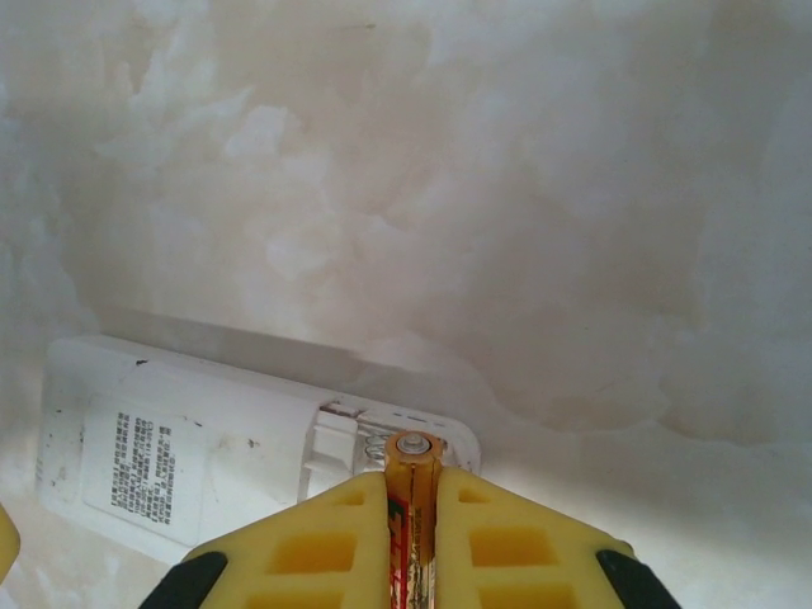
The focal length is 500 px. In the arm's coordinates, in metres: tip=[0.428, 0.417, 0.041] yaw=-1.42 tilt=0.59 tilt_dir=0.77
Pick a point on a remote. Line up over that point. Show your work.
Remote: pixel (190, 457)
Spot straight below the gripper: (449, 460)
Offset right in the picture ≈ -0.061 m
Offset up in the picture ≈ 0.000 m
Picture right, in the arm's axes = (cos(yaw), sin(yaw)) = (cos(-1.42), sin(-1.42)) = (0.150, -0.989)
Picture up, in the arm's axes = (-sin(yaw), cos(yaw)) = (0.989, 0.150)
Move = offset right × picture right + offset up × picture up = -0.061 × (0.150, -0.989) + 0.000 × (0.989, 0.150) = (-0.009, 0.060) m
Goal = tip + move = (0.428, 0.417) + (-0.009, 0.060) = (0.419, 0.477) m
Distance to move = √((-0.009)² + 0.060²) = 0.061 m
Already lined up (within 0.02 m)? 0.061 ≥ 0.02, so no
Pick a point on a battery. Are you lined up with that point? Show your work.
Battery: pixel (411, 451)
Spot straight below the gripper: (449, 460)
Offset right in the picture ≈ 0.003 m
Offset up in the picture ≈ 0.011 m
Picture right, in the arm's axes = (cos(yaw), sin(yaw)) = (cos(-1.42), sin(-1.42)) = (0.150, -0.989)
Picture up, in the arm's axes = (-sin(yaw), cos(yaw)) = (0.989, 0.150)
Move = offset right × picture right + offset up × picture up = 0.003 × (0.150, -0.989) + 0.011 × (0.989, 0.150) = (0.011, -0.001) m
Goal = tip + move = (0.428, 0.417) + (0.011, -0.001) = (0.439, 0.416) m
Distance to move = √(0.011² + (-0.001)²) = 0.011 m
Lined up (within 0.02 m)? 0.011 < 0.02, so yes
